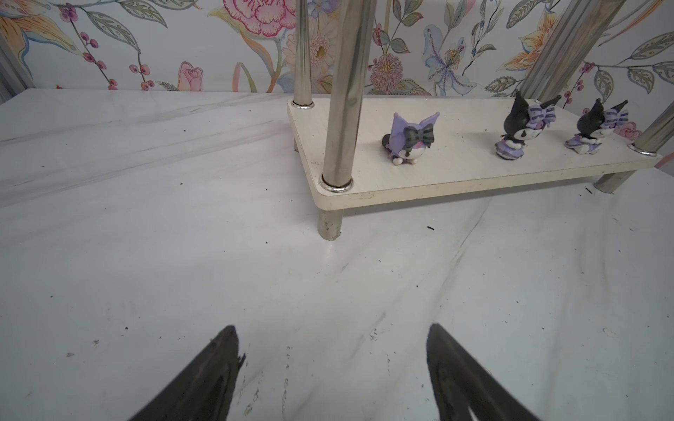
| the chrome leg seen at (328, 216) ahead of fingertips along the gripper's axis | 13.5 cm |
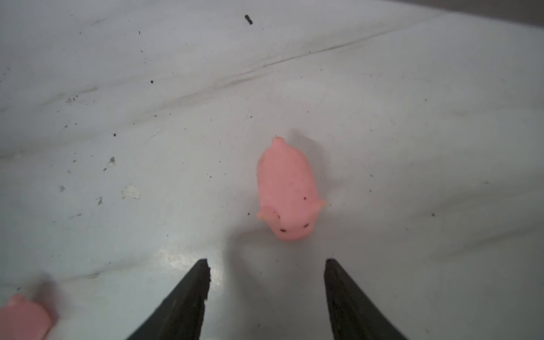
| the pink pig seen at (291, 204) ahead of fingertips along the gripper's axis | 1.0 cm |
